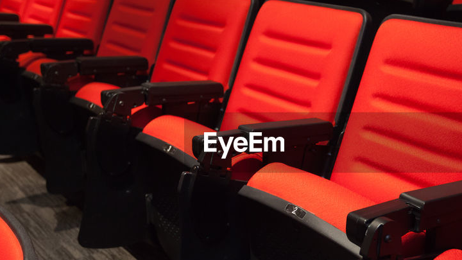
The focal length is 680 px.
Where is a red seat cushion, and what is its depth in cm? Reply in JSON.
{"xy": [319, 197], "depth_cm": 150.8}
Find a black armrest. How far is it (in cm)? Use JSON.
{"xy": [421, 213], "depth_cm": 133.2}
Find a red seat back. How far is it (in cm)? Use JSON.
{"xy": [436, 108], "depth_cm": 172.0}
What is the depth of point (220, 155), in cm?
174.4
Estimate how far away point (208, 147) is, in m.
1.727
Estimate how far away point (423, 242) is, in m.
1.422
